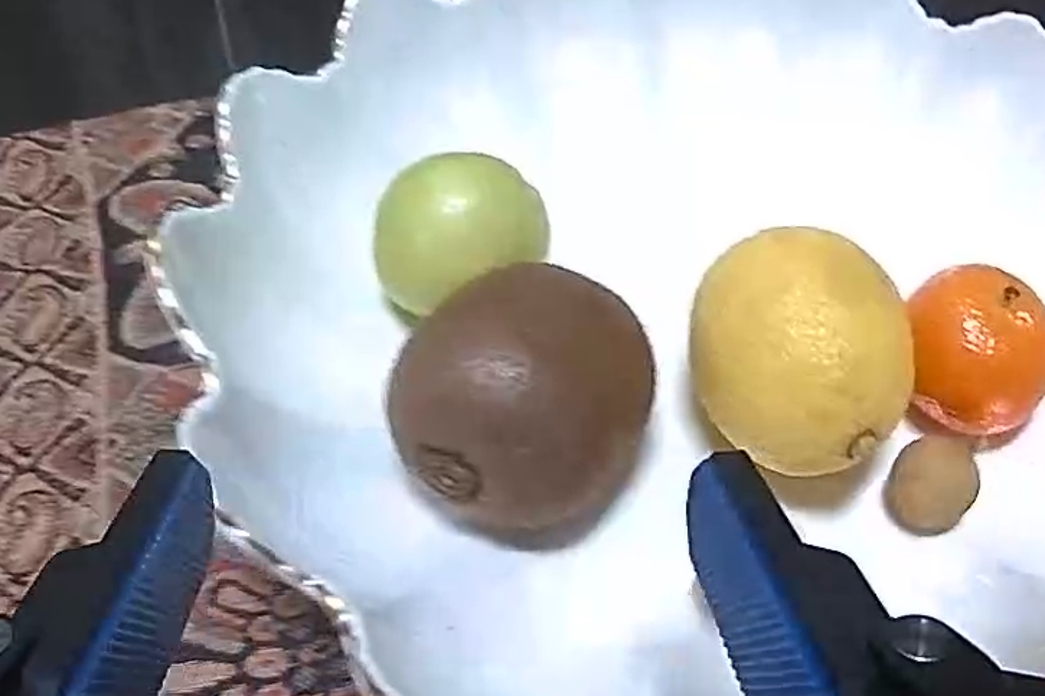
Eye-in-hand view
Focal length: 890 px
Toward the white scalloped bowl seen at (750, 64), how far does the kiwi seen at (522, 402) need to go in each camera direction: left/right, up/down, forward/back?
9.0 centimetres to the right, 9.4 centimetres up, 11.7 centimetres forward.
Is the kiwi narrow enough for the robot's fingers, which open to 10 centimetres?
Yes.
